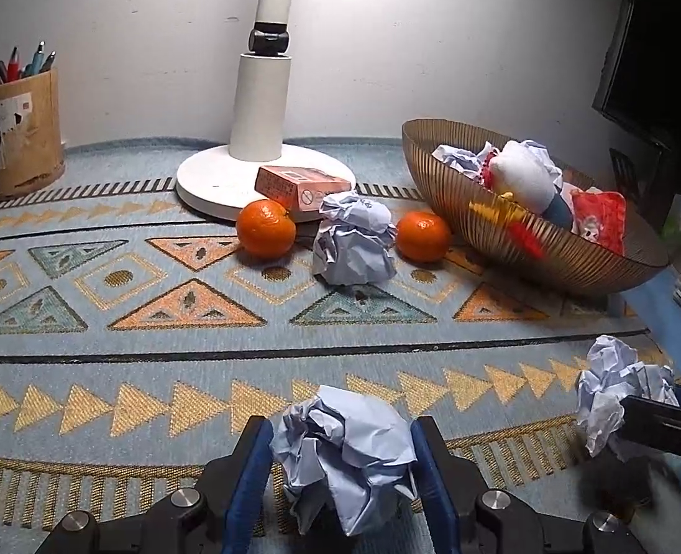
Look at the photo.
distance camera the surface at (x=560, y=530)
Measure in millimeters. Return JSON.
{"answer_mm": 60}
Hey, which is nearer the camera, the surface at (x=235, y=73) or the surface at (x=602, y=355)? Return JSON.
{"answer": "surface at (x=602, y=355)"}
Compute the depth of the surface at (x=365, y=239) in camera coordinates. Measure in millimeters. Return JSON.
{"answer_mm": 215}
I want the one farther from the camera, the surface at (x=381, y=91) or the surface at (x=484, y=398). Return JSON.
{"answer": "surface at (x=381, y=91)"}
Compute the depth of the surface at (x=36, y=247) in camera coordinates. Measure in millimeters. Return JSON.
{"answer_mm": 218}
